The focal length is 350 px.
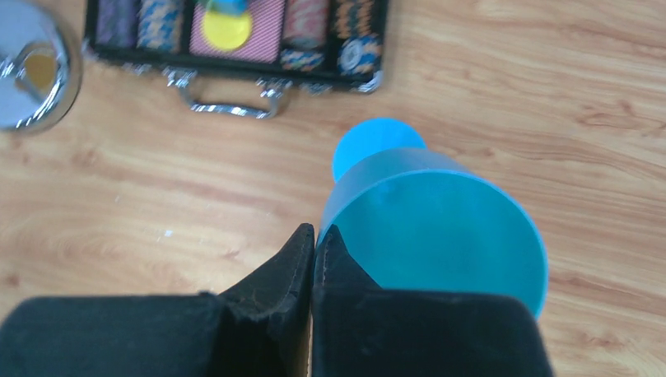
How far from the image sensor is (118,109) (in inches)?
15.13

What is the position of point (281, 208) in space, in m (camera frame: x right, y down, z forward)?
(-0.056, 0.022, 0.379)

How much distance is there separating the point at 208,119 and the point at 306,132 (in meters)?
0.108

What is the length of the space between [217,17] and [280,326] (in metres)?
0.363

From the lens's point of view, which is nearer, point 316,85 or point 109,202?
point 316,85

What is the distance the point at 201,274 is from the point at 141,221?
9.0cm

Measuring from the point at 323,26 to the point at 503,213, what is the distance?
261mm

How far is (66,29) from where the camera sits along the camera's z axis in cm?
37.8

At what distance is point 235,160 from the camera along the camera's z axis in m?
0.380

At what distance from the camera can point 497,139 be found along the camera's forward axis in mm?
363

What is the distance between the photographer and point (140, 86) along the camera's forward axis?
1.253ft

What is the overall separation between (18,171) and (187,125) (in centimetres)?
20.8

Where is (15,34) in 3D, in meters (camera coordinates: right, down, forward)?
(-0.337, -0.163, 0.367)

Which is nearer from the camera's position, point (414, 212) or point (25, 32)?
point (414, 212)

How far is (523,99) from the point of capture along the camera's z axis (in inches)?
14.16

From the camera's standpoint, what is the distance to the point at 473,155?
1.198 ft

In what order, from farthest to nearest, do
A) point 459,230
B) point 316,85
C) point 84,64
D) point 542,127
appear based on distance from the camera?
point 84,64 > point 542,127 > point 316,85 > point 459,230

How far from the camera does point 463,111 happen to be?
14.32 inches

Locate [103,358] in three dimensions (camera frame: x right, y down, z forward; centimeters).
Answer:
(-2.0, 1.5, 3.0)

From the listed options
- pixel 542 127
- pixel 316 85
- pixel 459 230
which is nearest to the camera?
pixel 459 230

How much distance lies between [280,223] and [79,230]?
23.2 centimetres

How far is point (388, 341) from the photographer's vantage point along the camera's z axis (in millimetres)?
31

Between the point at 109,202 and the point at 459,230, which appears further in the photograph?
the point at 109,202
